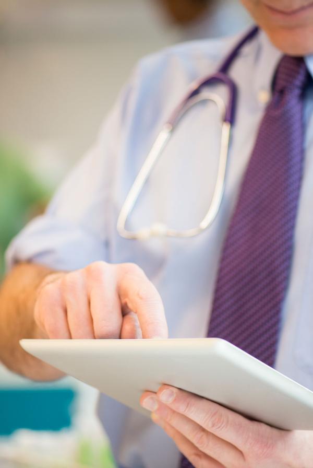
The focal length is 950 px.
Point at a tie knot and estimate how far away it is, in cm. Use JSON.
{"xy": [291, 73], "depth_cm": 95.3}
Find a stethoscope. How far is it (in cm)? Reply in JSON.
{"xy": [164, 139], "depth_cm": 102.6}
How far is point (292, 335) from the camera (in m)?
0.868
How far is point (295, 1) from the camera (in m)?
0.897
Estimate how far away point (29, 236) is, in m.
1.031
